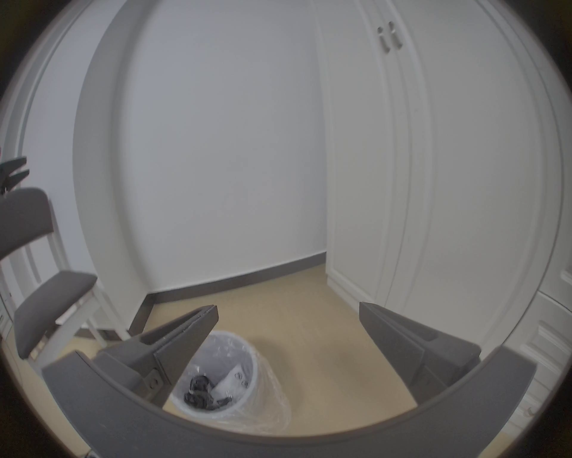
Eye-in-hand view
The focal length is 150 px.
i need the depth for the point at (x=230, y=173)
[mm] Roughly is fine.
=> 715 millimetres.
Roughly how far is the point at (x=230, y=173) from the point at (x=301, y=119) in the actual scene (mm)? Roughly is fine.
=> 505 millimetres.
Nearer to camera: the point at (x=301, y=119), or the point at (x=319, y=261)?
=> The point at (x=301, y=119).
Estimate depth: the point at (x=245, y=279). [mm] Roughly is fine.
=> 894 millimetres.
Is the camera closer to the point at (x=262, y=188) than to the point at (x=328, y=108)? Yes or no?
=> No.
What's the range from the camera to the point at (x=379, y=118) (mm)? Roughly is fine.
=> 359 millimetres.
